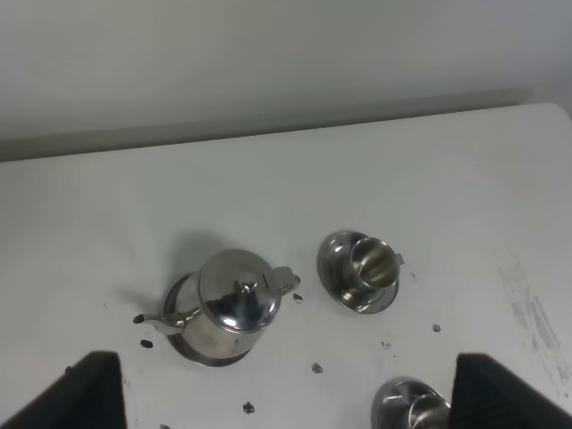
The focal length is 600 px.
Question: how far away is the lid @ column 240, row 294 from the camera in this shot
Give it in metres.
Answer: 0.475

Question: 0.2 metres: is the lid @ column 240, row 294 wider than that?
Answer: nope

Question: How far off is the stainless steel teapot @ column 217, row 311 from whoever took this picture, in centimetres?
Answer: 46.9

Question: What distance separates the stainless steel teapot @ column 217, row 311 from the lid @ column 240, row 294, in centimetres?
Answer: 2.2

